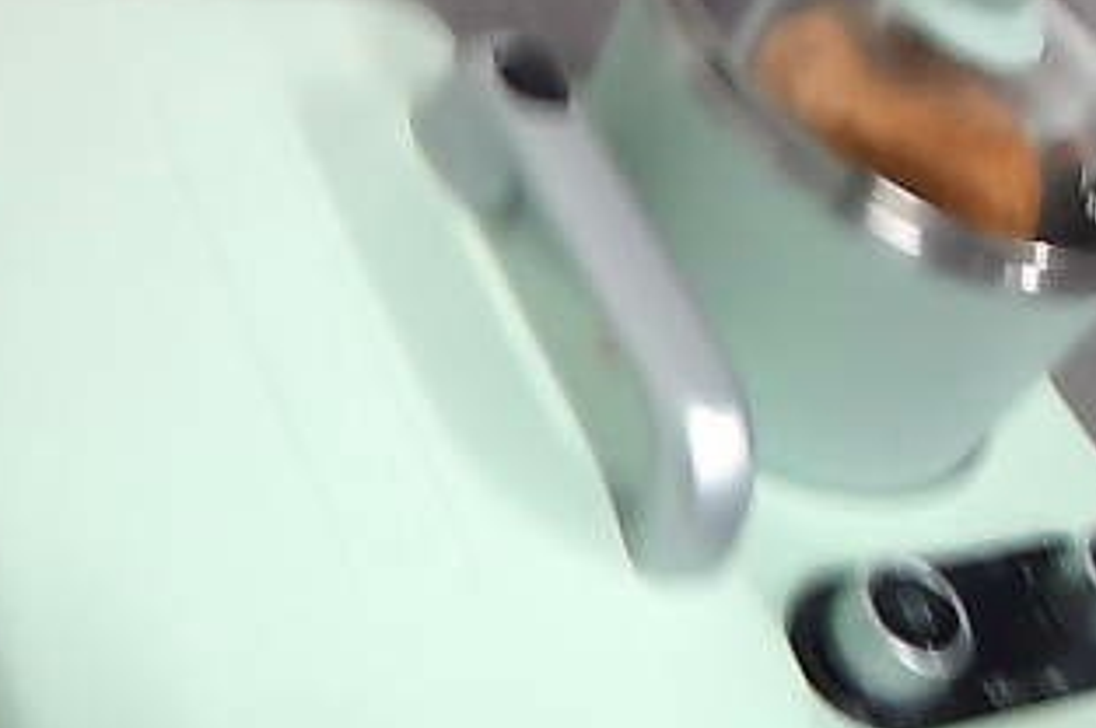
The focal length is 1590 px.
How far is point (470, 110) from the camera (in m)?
0.376
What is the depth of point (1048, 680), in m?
0.423
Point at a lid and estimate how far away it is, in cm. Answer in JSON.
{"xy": [887, 29], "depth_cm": 41.0}
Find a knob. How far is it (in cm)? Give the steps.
Pixel: (905, 642)
Opposite edges: (865, 569), (931, 700)
Size in the image = √((931 − 865)² + (700 − 569)²) = 147 px
Actual size ≈ 3.6 cm
Distance = focal length × actual size / size in the image = 1590 × 3.6 / 147 = 38.9 cm
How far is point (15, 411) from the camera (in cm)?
30.6
